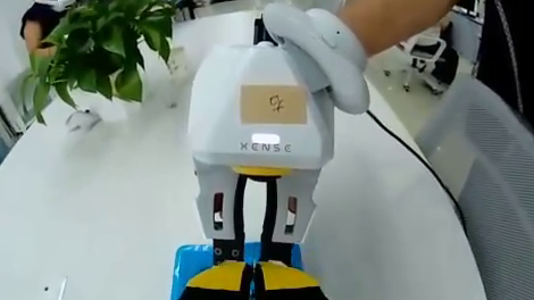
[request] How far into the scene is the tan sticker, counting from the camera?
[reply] Depth: 92 mm.
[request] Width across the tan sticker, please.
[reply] roughly 15 mm
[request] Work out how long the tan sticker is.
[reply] Somewhere around 26 mm.
